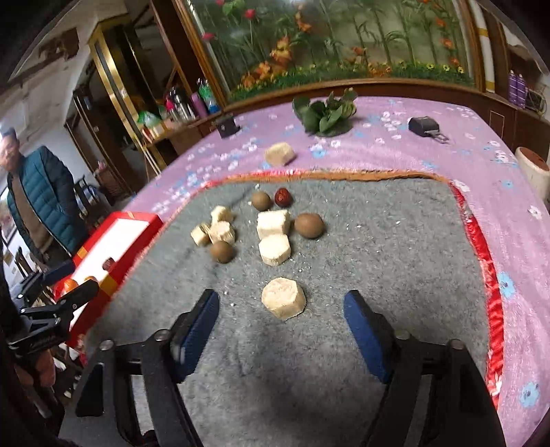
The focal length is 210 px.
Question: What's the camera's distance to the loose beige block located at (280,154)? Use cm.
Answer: Approximately 31.0 cm

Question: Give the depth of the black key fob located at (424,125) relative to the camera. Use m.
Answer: Approximately 0.267 m

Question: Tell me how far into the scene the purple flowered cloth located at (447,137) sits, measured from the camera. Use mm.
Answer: Approximately 252 mm

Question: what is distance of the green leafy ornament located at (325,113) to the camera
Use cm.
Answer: Approximately 36.7 cm

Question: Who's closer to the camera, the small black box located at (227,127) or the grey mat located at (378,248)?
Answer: The grey mat

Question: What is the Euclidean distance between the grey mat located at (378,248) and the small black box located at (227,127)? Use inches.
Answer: Approximately 22.4 in

